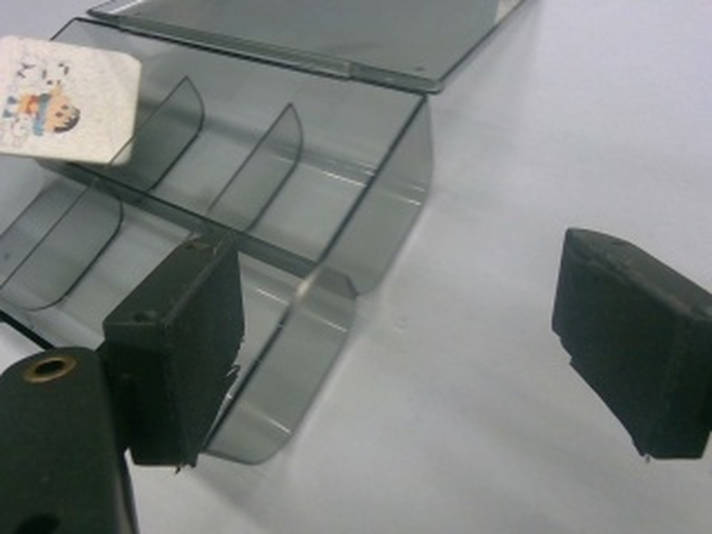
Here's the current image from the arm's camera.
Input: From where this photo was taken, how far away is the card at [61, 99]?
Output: around 0.203 m
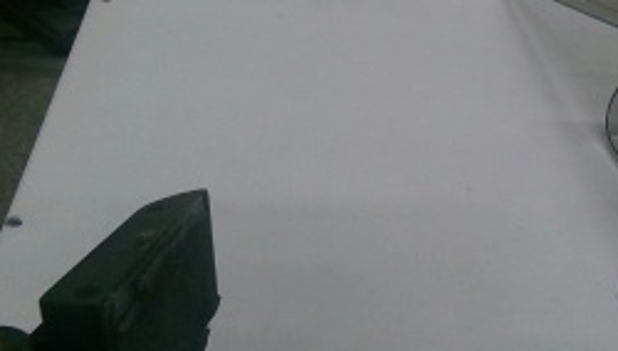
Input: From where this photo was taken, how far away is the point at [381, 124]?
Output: around 0.206 m
